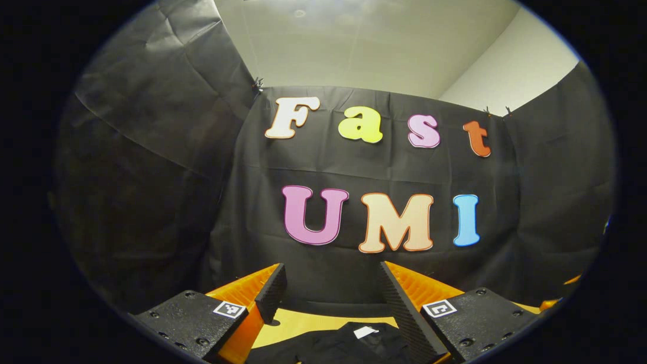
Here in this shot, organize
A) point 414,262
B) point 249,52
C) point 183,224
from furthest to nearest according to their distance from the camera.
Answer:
point 249,52 > point 414,262 > point 183,224

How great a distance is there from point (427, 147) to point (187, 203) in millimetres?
1100

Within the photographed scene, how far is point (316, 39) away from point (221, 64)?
125.4 cm

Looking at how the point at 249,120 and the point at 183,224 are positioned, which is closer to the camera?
the point at 183,224

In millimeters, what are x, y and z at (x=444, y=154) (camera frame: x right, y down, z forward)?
(594, -150, 776)

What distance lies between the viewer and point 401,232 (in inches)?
28.09

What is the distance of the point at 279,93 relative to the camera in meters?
1.036

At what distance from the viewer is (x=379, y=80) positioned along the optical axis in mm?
1832

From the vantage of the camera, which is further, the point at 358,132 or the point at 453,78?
the point at 453,78

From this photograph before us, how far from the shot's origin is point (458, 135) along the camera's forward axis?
30.26 inches

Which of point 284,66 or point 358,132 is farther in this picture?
point 284,66

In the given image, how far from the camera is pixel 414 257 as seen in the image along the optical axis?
680 millimetres

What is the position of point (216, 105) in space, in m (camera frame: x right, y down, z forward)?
(-0.490, -0.384, 0.682)

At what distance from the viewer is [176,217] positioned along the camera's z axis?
0.514m

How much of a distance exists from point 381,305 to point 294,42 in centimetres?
236.9

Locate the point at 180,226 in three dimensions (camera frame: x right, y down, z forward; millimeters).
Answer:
(-536, 194, 529)

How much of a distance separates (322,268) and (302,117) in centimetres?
84.4

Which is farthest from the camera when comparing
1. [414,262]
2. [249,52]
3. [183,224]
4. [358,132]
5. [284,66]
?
[284,66]

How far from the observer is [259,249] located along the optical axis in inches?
30.57

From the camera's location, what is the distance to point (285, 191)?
0.832 meters

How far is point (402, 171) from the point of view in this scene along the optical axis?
0.795m

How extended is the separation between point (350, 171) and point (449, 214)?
514 millimetres

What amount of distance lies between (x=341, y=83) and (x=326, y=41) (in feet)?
2.240
